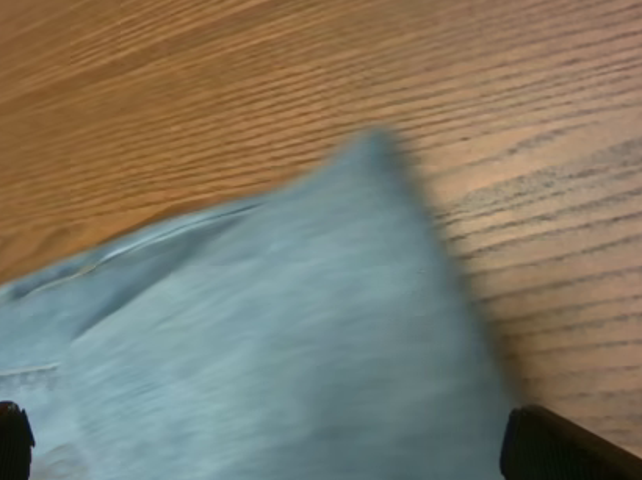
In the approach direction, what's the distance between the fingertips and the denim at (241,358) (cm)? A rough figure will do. Something like 13 cm.
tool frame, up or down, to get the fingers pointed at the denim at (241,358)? Shift down.
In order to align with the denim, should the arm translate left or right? Going by the photo, left.
